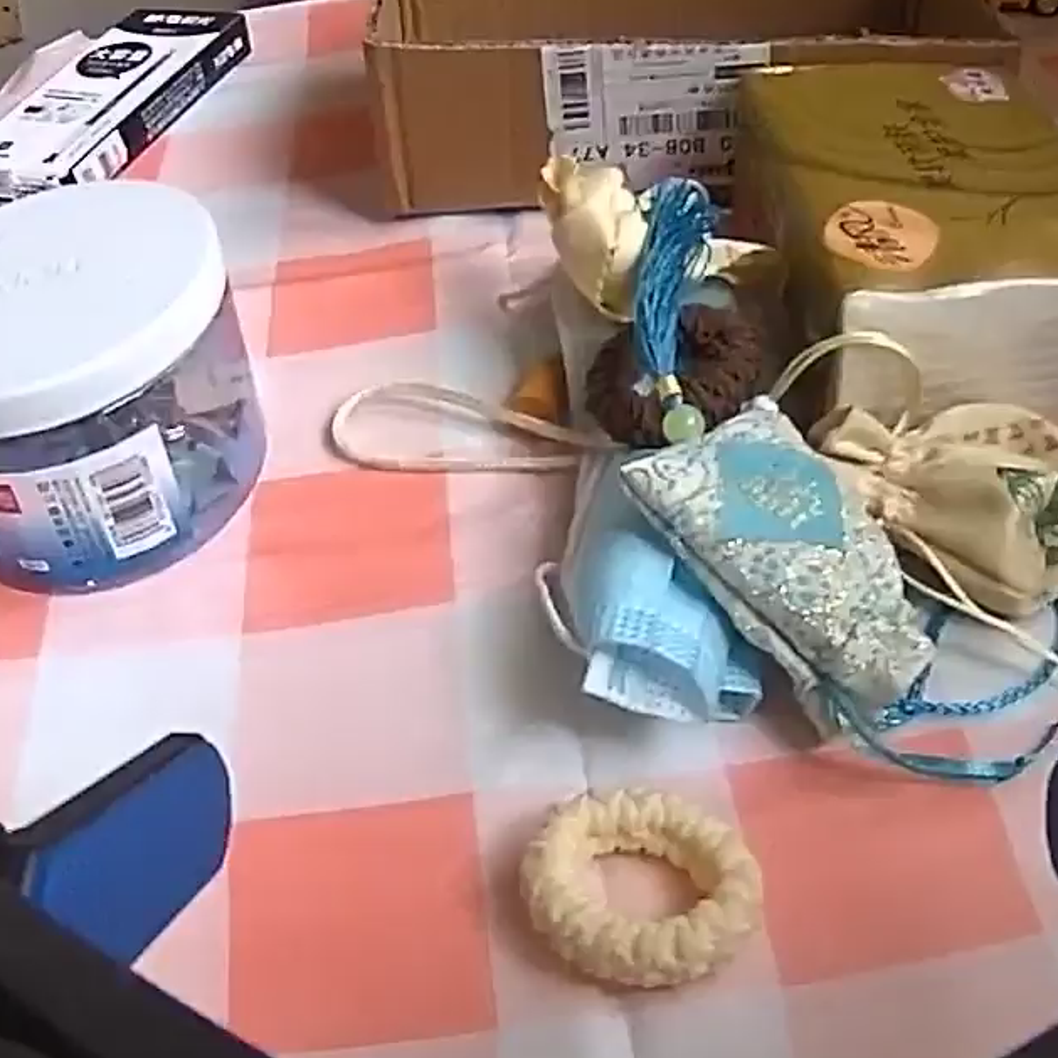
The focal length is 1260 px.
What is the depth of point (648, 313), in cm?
31.0
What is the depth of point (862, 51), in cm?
40.3
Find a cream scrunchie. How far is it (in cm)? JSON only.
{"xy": [621, 949], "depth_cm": 22.5}
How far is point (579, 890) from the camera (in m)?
0.24
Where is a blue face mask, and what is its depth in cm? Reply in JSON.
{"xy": [631, 608], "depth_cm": 26.2}
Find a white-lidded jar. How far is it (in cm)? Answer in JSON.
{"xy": [61, 357], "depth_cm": 27.8}
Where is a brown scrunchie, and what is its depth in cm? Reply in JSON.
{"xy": [724, 349], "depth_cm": 32.8}
